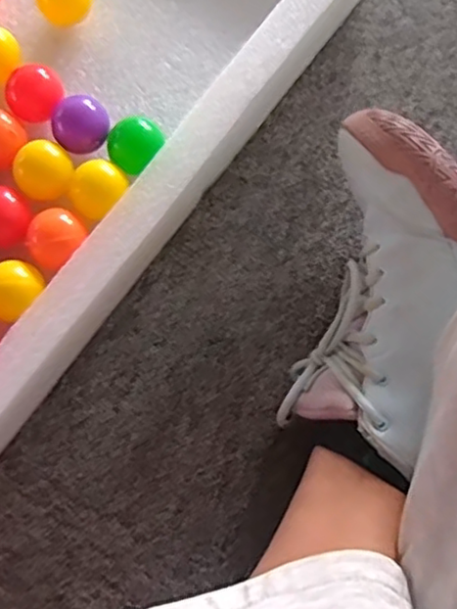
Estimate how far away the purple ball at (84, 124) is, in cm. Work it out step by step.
Edge pixels: (80, 94), (80, 154)
Real size ≈ 3.9 cm
Size in the image = 154 − 94 = 60 px
Focal length ≈ 640 px
Distance from the camera = focal length × real size ÷ size in the image = 640 × 3.9 ÷ 60 = 41.6 cm
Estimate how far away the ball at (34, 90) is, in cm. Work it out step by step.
Edge pixels: (4, 93), (64, 93)
Real size ≈ 4.0 cm
Size in the image = 64 − 4 = 60 px
Distance from the camera = focal length × real size ÷ size in the image = 640 × 4.0 ÷ 60 = 42.7 cm
